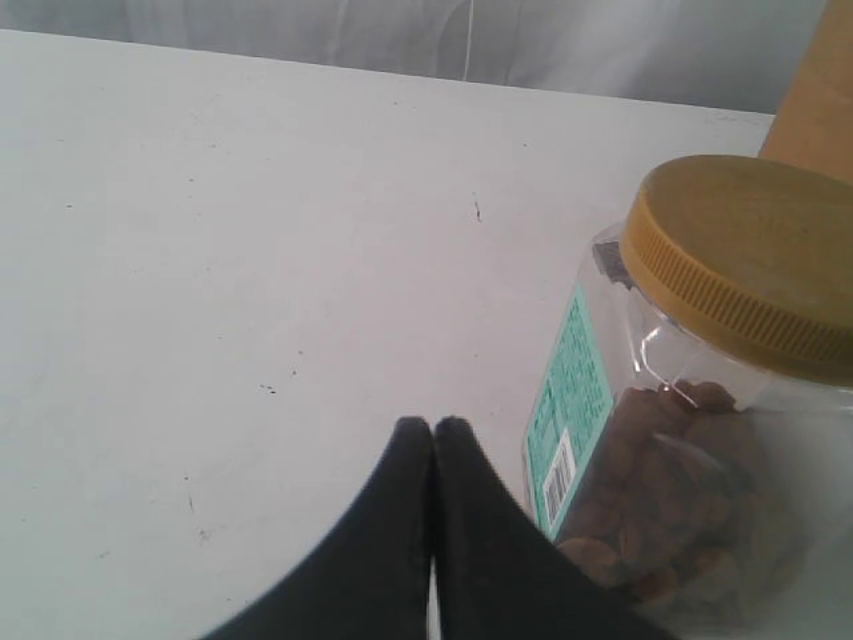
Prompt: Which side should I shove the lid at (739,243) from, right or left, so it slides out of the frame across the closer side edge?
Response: left

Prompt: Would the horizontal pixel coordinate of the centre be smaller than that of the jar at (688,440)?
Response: yes

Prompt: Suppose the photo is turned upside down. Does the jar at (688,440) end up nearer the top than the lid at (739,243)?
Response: yes

